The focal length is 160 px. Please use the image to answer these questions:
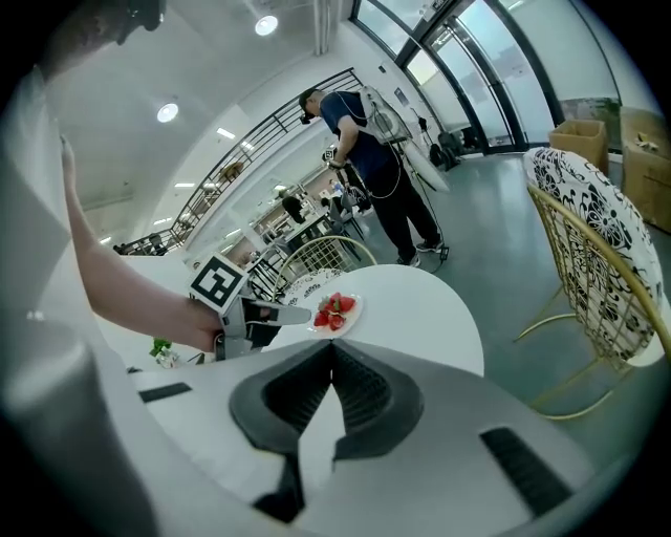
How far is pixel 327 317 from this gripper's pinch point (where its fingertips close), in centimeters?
23.5

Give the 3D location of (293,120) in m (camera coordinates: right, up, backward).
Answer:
(-1.134, 3.933, -3.314)

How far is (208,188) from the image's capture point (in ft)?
12.67

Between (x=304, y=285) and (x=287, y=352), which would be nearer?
(x=287, y=352)

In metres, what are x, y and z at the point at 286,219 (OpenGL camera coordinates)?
(-1.350, 1.279, -4.239)

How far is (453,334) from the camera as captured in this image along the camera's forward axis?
0.17 metres

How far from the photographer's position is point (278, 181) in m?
3.98

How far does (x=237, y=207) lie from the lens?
4.07 meters

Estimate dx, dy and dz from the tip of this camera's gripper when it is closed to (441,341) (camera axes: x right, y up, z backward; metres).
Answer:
(0.148, -0.048, -0.068)

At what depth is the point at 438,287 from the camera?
0.795 feet

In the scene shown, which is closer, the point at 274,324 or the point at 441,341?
the point at 441,341

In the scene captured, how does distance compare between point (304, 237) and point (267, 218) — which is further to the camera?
point (267, 218)

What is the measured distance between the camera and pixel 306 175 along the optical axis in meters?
4.02

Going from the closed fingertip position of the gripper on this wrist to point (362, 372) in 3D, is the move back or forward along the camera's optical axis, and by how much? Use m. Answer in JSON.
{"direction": "back", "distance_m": 0.039}

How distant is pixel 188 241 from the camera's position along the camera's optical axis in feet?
13.73

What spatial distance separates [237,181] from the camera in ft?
12.06

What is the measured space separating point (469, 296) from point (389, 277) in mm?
859

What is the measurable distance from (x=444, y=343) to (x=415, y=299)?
96 mm

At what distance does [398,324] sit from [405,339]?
30 mm

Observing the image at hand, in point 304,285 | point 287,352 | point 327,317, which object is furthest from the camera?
point 304,285

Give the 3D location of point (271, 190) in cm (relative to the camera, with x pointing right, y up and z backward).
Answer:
(-180.2, 211.6, -404.6)

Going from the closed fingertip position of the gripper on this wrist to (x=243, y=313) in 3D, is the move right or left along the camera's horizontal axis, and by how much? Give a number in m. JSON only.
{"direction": "left", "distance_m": 0.125}

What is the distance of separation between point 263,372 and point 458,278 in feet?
4.20

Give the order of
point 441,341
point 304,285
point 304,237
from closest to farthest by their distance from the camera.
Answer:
point 441,341
point 304,285
point 304,237

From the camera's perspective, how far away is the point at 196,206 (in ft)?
13.14

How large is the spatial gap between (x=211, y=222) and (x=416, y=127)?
6039 mm

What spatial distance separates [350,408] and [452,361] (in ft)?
0.50
